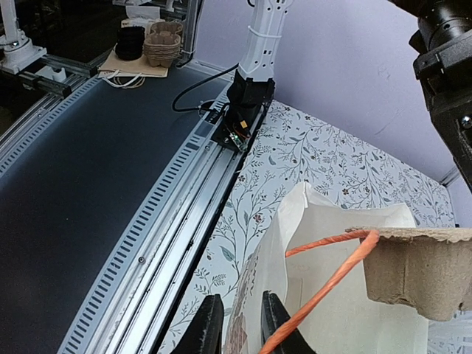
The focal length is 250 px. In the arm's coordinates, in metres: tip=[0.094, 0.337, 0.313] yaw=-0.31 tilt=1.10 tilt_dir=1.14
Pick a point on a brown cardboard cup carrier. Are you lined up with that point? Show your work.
Brown cardboard cup carrier: at (418, 268)
Going straight down, the gripper lands at: (195, 328)
Gap right in the picture ≈ 0.083 m
Gap up in the picture ≈ 0.004 m
Picture right, in the arm's axes = (cos(yaw), sin(yaw)) = (cos(-0.31), sin(-0.31)) = (0.952, -0.305)
Picture up, in the arm's axes = (-sin(yaw), cos(yaw)) = (0.305, 0.952)
Move = gap right · picture right + gap up · picture up = 0.083 · (0.952, -0.305) + 0.004 · (0.305, 0.952) = (0.080, -0.022) m
New position = tip + move = (0.094, 0.337) + (0.080, -0.022) = (0.174, 0.315) m
Length of the move = √(0.080² + (-0.022)²) = 0.083 m
Lined up (within 0.02 m)? 0.083 ≥ 0.02, so no
